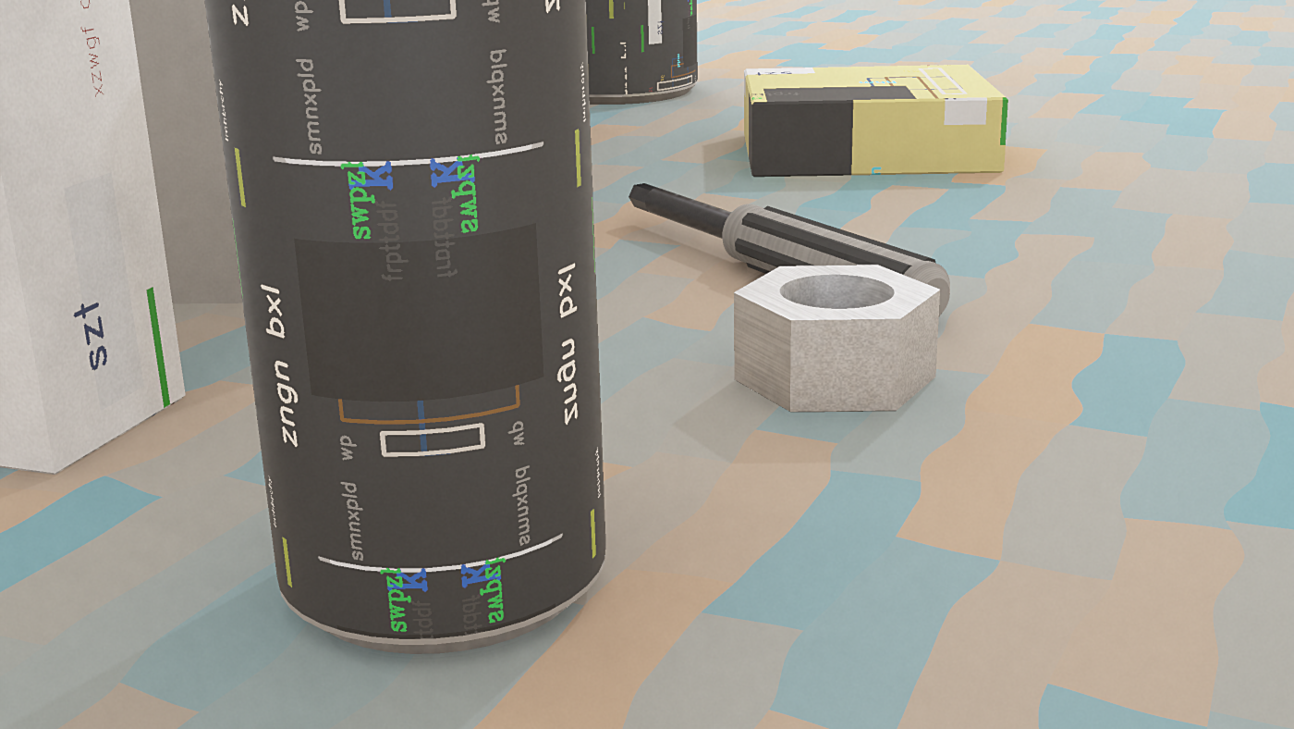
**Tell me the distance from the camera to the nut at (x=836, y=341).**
30.0 cm

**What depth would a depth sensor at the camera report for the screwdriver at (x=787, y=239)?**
38.2 cm

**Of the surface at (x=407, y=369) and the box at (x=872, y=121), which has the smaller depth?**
the surface at (x=407, y=369)

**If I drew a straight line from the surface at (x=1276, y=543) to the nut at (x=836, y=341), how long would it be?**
9.3 cm

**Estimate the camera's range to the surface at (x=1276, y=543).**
24.7 cm

